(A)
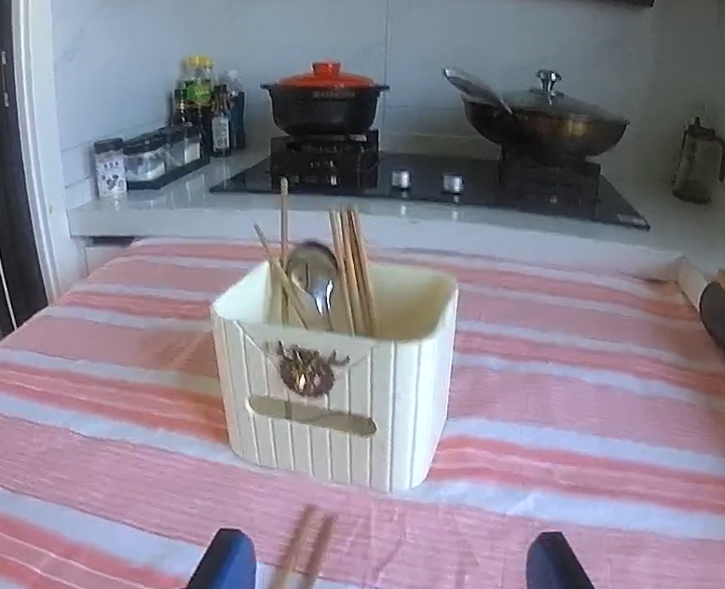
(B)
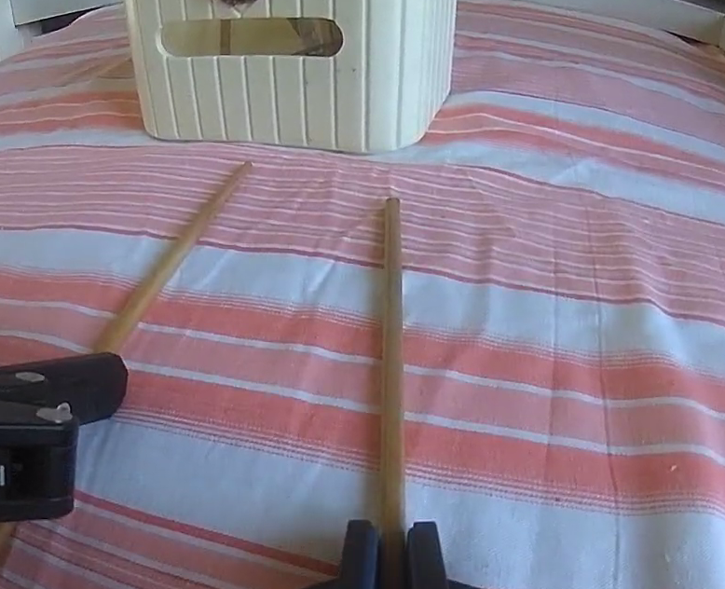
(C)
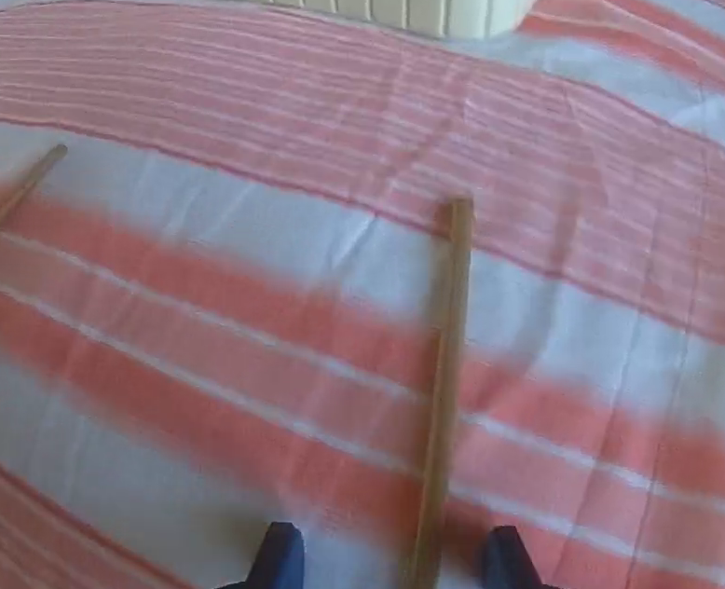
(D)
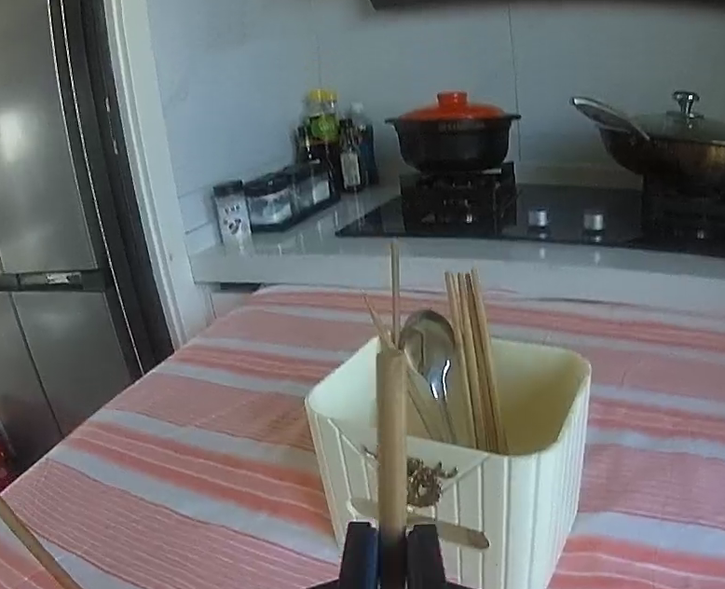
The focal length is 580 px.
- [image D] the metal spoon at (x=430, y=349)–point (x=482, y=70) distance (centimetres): 101
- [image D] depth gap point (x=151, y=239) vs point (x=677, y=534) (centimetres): 59
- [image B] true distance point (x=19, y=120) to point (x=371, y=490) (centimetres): 38
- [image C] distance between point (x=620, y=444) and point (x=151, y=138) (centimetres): 17
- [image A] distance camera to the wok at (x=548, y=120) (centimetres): 91
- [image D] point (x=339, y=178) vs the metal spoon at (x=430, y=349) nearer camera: metal spoon at (x=430, y=349)
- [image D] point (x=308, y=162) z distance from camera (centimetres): 124
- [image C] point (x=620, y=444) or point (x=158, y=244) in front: point (x=620, y=444)
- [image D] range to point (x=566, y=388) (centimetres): 36
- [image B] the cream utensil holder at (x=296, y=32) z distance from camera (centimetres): 25
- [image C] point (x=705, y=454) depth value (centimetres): 12
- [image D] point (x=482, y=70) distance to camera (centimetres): 123
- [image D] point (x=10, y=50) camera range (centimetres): 94
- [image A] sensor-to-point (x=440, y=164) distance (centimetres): 120
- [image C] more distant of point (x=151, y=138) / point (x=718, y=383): point (x=151, y=138)
